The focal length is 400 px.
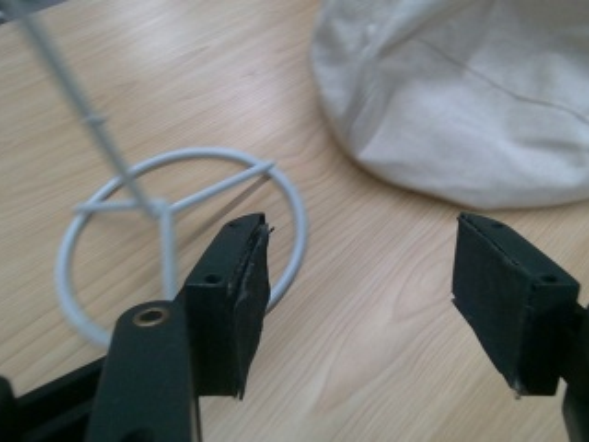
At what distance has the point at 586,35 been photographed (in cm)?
21.8

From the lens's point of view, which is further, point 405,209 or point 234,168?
point 234,168

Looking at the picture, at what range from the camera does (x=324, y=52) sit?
24.9 centimetres

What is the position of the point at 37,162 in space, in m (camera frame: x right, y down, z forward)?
(-0.175, -0.040, 0.283)

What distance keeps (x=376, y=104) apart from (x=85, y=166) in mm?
196

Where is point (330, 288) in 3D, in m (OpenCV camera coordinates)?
(0.019, 0.035, 0.205)

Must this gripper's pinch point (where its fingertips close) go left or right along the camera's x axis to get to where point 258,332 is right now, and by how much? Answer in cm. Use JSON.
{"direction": "left", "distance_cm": 2.5}

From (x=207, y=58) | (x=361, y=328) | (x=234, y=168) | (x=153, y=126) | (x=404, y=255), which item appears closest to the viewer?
(x=361, y=328)

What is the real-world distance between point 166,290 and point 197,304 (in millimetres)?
147

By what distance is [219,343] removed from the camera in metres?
0.07

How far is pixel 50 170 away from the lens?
0.907 feet

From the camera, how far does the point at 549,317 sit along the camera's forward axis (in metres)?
0.07

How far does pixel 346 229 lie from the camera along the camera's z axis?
8.92 inches

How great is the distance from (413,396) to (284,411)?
0.06m

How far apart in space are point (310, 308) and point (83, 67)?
0.981ft

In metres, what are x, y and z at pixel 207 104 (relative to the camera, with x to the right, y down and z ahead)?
(-0.066, -0.088, 0.307)

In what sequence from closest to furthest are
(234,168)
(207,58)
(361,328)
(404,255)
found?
1. (361,328)
2. (404,255)
3. (234,168)
4. (207,58)

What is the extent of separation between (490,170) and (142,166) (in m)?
0.21

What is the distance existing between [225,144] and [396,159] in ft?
0.39

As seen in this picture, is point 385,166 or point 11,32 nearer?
point 385,166

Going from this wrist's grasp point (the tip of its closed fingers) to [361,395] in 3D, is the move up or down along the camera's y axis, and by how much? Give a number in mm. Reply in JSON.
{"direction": "down", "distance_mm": 69}

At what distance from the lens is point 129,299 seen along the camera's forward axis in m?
0.21

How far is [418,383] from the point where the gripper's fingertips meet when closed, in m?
0.10

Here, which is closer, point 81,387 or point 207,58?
point 81,387

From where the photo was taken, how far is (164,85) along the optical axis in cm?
32.7

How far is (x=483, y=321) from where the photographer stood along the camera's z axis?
0.09 m

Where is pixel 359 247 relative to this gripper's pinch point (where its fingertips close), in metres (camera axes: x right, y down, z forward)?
(0.019, 0.007, 0.106)
